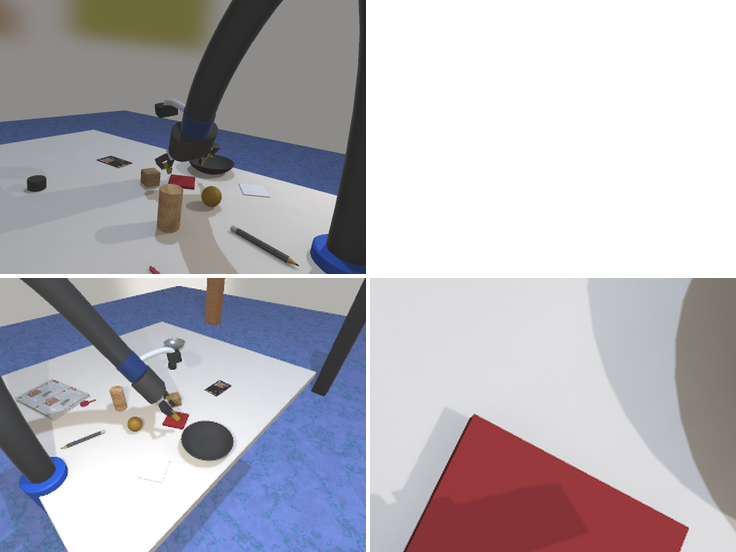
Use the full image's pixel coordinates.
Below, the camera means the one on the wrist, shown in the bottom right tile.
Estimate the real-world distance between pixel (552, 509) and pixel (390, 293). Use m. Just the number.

0.066

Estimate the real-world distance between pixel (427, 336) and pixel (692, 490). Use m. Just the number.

0.079

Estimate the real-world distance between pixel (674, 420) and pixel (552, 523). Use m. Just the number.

0.046

